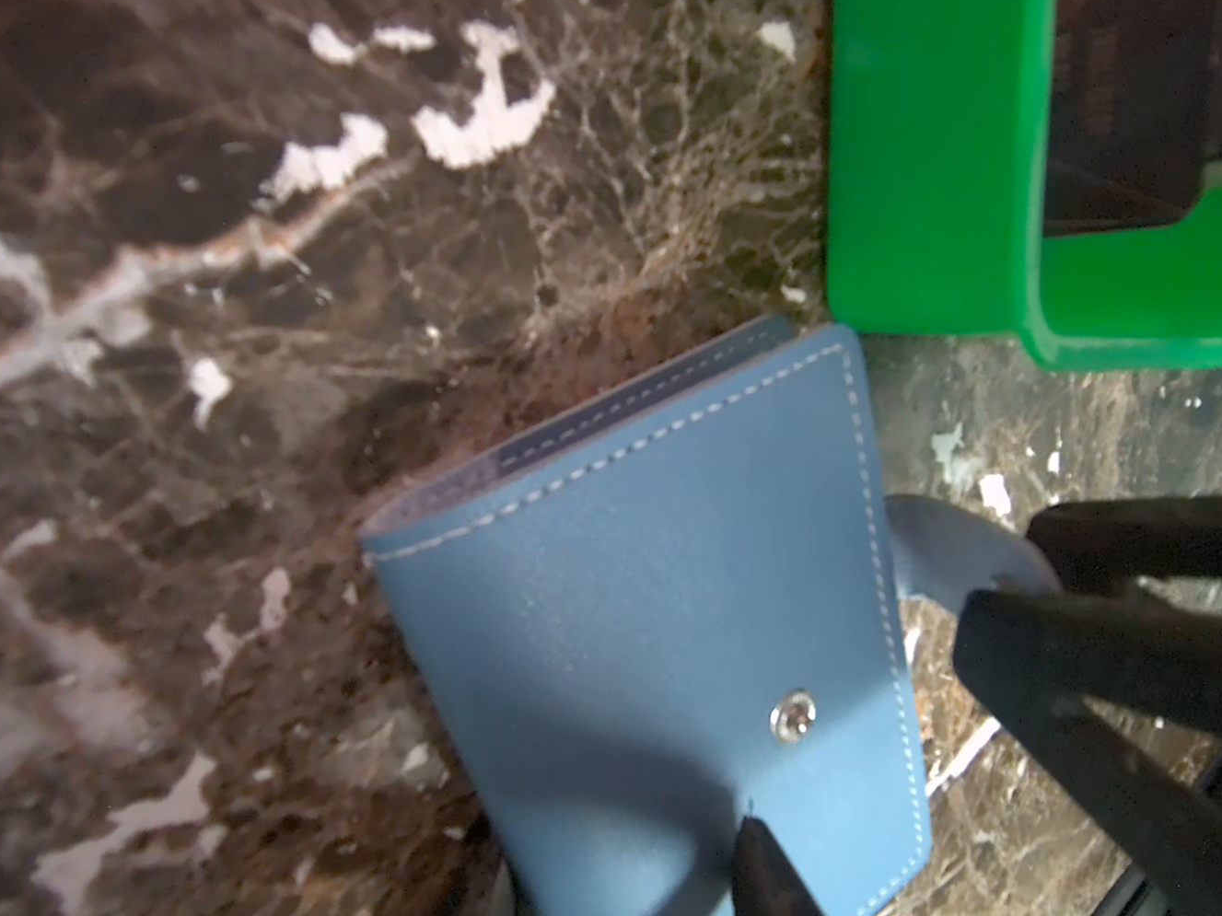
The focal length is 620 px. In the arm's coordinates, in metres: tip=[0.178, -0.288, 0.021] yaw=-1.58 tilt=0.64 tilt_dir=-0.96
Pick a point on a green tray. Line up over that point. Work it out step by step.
Green tray: pixel (939, 255)
Where the gripper would land: (611, 857)
Offset right in the image ≈ 0.046 m
Offset up in the image ≈ 0.084 m
Image right, in the arm's axes = (cos(yaw), sin(yaw)) = (cos(-1.58), sin(-1.58)) = (-0.009, -1.000)
Image up, in the arm's axes = (-sin(yaw), cos(yaw)) = (1.000, -0.009)
Move = offset right * image right + offset up * image up = 0.046 * (-0.009, -1.000) + 0.084 * (1.000, -0.009) = (0.084, -0.047) m
Goal = tip + move = (0.178, -0.288) + (0.084, -0.047) = (0.262, -0.335) m
Length of the move = sqrt(0.084^2 + (-0.047)^2) = 0.096 m
Lined up before the move (within 0.02 m)? 0.096 >= 0.02, so no
